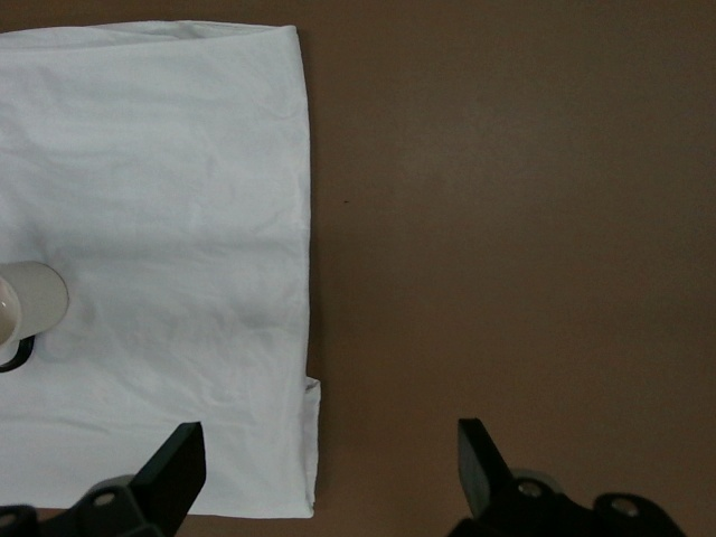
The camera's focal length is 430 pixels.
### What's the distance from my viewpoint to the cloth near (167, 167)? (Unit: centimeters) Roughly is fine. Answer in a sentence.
From where the picture was taken, the cloth near (167, 167) is about 49cm away.

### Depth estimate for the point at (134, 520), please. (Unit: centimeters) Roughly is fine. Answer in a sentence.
The camera is separated from the point at (134, 520) by 10cm.

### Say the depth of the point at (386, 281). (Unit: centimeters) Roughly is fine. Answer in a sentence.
The range from the camera to the point at (386, 281) is 52cm.

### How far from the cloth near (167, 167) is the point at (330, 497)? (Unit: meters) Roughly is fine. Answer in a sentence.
The cloth near (167, 167) lies at a distance from the point at (330, 497) of about 0.47m.

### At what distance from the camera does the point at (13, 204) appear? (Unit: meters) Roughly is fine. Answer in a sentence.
Measured from the camera, the point at (13, 204) is 0.51m away.

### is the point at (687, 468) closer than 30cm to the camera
no

